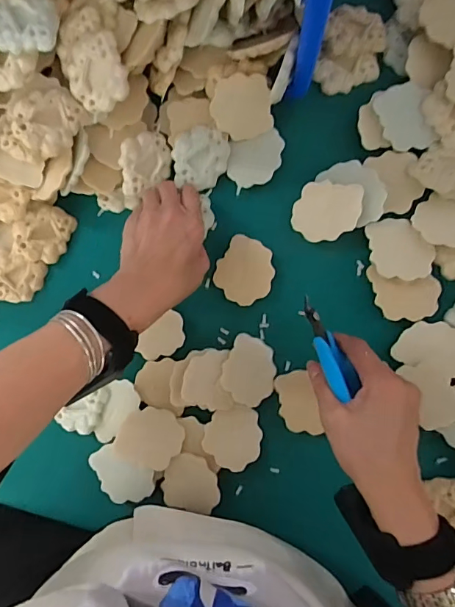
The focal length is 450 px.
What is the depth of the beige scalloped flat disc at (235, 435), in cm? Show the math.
Edge pixels: (235, 406), (235, 472)
True size ≈ 6.6 cm
Size in the image = 472 - 406 = 66 px
Depth = focal length · true size / size in the image = 450 · 6.6 / 66 = 45.0 cm
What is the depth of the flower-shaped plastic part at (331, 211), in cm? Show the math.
Edge pixels: (291, 210), (362, 210)
True size ≈ 6.8 cm
Size in the image = 362 - 291 = 71 px
Depth = focal length · true size / size in the image = 450 · 6.8 / 71 = 43.1 cm
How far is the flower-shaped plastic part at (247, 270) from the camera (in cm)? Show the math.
Edge pixels: (260, 241), (230, 301)
True size ≈ 6.8 cm
Size in the image = √((260 - 230)² + (301 - 241)²) = 67 px
Depth = focal length · true size / size in the image = 450 · 6.8 / 67 = 45.7 cm
